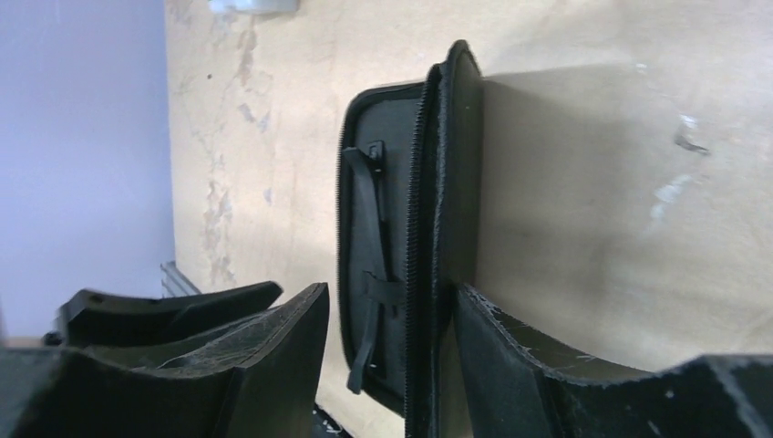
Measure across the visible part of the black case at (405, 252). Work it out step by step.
Physical size ≈ 21.6 cm
Opposite edges: (398, 412), (413, 84)
Size in pixels = √((413 - 398)² + (412 - 84)²) = 328 px
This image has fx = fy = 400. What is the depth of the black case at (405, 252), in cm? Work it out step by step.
Depth = focal length · physical size / size in pixels = 400 · 21.6 / 328 = 26.3 cm
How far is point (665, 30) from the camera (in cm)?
14.8
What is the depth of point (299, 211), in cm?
35.4
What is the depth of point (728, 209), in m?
0.140
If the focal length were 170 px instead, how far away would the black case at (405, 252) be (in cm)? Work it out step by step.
Depth = focal length · physical size / size in pixels = 170 · 21.6 / 328 = 11.2 cm
